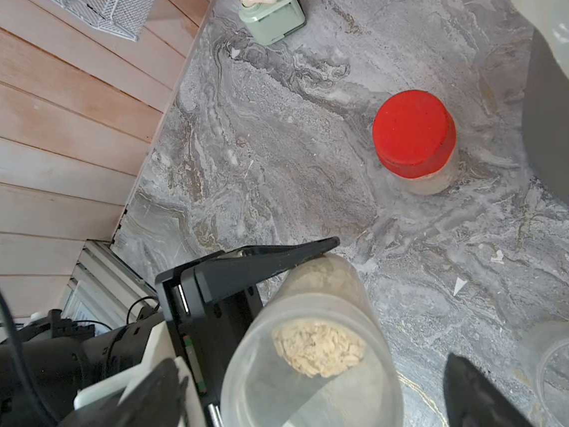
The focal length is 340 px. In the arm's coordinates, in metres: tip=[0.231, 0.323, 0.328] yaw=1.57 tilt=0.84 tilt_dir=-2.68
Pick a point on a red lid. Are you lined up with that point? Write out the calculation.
Red lid: at (413, 129)
Going straight down, the gripper lands at: (445, 310)
Offset right in the picture ≈ 0.002 m
Offset up in the picture ≈ 0.144 m
Picture right, in the arm's axes = (cos(yaw), sin(yaw)) = (cos(1.57), sin(1.57)) = (0.001, 1.000)
Picture up, in the arm's axes = (-sin(yaw), cos(yaw)) = (-1.000, 0.001)
Move = offset right × picture right + offset up × picture up = 0.002 × (0.001, 1.000) + 0.144 × (-1.000, 0.001) = (-0.144, 0.002) m
Target = tip + move = (0.231, 0.323) + (-0.144, 0.002) = (0.087, 0.325) m
Length of the move = √((-0.144)² + 0.002²) = 0.144 m
Lined up (within 0.02 m)? 0.144 ≥ 0.02, so no
